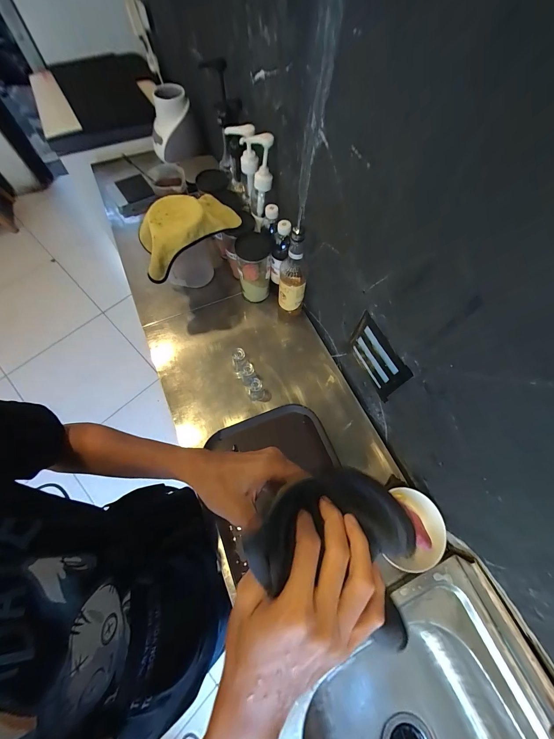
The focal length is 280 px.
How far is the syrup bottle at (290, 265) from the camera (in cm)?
73.9
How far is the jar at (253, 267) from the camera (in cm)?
80.0
